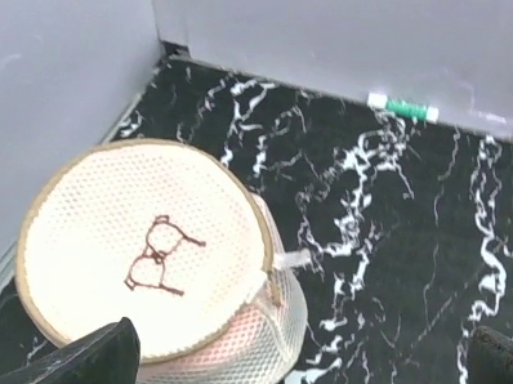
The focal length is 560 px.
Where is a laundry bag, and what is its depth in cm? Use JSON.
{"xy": [147, 241], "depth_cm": 36.6}
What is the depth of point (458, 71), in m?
0.596
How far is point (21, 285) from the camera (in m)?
0.338
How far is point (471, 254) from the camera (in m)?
0.513
